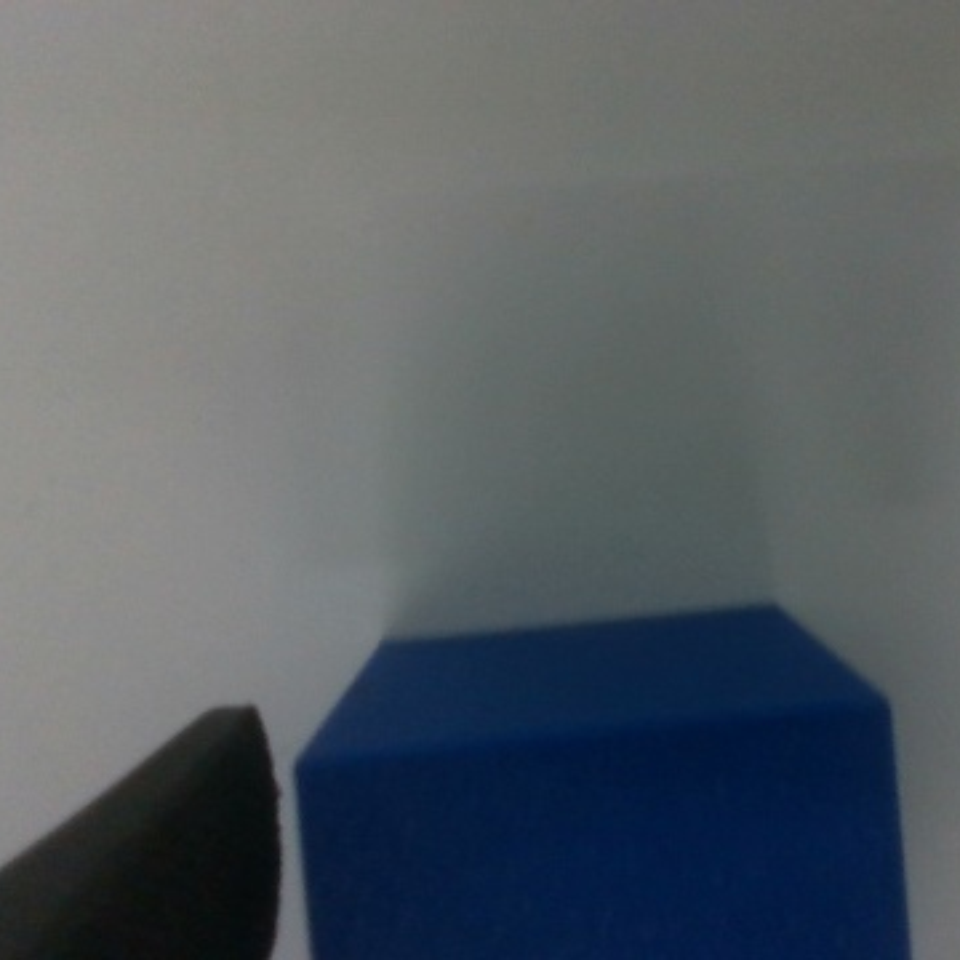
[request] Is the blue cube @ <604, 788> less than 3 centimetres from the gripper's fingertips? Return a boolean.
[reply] true
